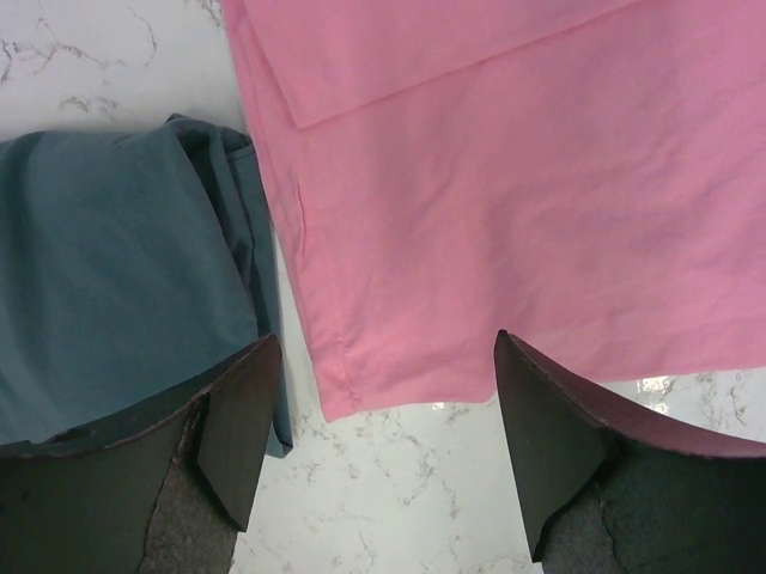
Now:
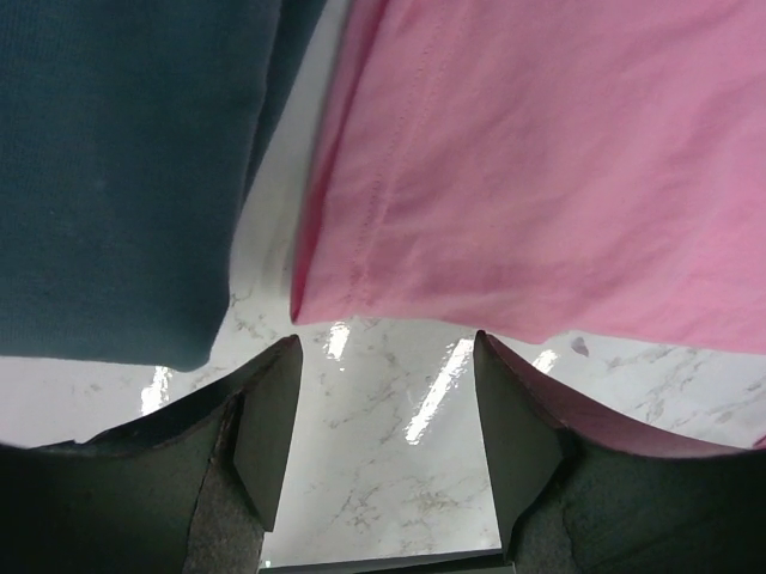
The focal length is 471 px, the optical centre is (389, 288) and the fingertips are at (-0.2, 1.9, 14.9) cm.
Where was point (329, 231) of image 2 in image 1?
[318, 365]
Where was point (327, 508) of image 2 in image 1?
out of view
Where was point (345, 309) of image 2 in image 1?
[345, 406]
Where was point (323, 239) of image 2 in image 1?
[316, 370]
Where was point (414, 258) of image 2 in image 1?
[373, 367]
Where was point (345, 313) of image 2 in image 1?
[348, 410]
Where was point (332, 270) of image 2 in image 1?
[327, 385]
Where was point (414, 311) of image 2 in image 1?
[392, 399]
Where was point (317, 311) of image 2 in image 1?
[332, 411]
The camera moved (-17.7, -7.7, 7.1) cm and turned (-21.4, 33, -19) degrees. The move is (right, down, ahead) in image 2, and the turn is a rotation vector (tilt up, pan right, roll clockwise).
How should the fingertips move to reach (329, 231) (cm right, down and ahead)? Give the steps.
Same point in image 1: (318, 365)
Lens distortion: small
Without the rotation = (318, 365) rotated by (21.4, -33, 19) degrees = (-30, 84)
Disparity in x = -30 - 329 = -359 px
Pixels from centre = -30 - 389 = -419 px
Depth = (focal length * move right - pixels from centre * move ahead) / disparity = (471 * (-17.7) - (-419) * 7.1) / (-359) = (-8336.7 - (-2974.9)) / (-359) = -5361.8 / (-359) = 14.9 cm
Right of the camera = (x - centre x) * depth / focal length = (329 - 389) * 14.9 / 471 = -1.9 cm
Down from the camera = (y - centre y) * depth / focal length = (231 - 288) * 14.9 / 471 = -1.8 cm
From the fingertips = (right, down, depth) - fingertips = (-1.9, -1.8, 14.9) - (-0.2, 1.9, 14.9) = (-1.7, -3.7, 0.0) cm
Is that point where the fingertips would close? no
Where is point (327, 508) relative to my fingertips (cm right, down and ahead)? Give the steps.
Same point in image 1: out of view, so can't triangulate
Depth: about 27.1 cm
Right of the camera = (x - centre x) * depth / focal length = (327 - 389) * 27.1 / 471 = -3.6 cm
Down from the camera = (y - centre y) * depth / focal length = (508 - 288) * 27.1 / 471 = 12.7 cm
From the fingertips = (right, down, depth) - fingertips = (-3.6, 12.7, 27.1) - (-0.2, 1.9, 14.9) = (-3.4, 10.8, 12.2) cm
Is that point where the fingertips would close? no
